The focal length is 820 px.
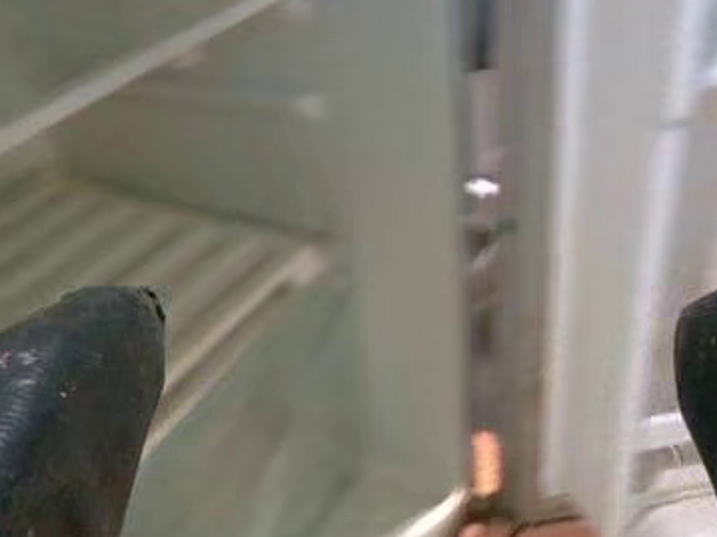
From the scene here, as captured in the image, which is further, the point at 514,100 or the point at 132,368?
the point at 514,100

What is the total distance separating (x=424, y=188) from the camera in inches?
19.70

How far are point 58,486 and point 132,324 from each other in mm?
24

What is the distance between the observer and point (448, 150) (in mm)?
477

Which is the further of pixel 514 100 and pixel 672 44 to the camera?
pixel 514 100

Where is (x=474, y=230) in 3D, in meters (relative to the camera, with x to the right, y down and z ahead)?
(0.071, -0.023, 0.503)

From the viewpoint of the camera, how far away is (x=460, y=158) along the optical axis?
477mm

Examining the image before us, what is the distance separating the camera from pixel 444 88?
0.45 metres

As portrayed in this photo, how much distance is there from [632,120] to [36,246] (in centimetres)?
37.6

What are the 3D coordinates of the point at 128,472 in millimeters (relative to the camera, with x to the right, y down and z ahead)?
(-26, 23, 91)

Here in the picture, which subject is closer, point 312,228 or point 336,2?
point 336,2

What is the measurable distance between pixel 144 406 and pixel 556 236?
0.41 m

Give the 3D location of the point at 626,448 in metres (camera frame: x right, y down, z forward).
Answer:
(0.157, 0.106, 0.477)

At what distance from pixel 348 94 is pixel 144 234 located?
0.17 metres

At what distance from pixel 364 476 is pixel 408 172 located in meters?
0.28

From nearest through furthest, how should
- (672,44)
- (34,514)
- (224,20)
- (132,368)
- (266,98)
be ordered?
(34,514)
(132,368)
(672,44)
(224,20)
(266,98)

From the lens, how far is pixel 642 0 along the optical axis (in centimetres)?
33.9

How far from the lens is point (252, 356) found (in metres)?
0.49

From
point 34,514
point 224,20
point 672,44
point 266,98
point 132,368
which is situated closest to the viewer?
point 34,514

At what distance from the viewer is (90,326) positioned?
0.269 feet

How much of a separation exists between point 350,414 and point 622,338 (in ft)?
0.85

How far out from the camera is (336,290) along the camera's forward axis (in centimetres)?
55.6

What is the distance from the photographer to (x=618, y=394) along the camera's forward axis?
0.46 metres
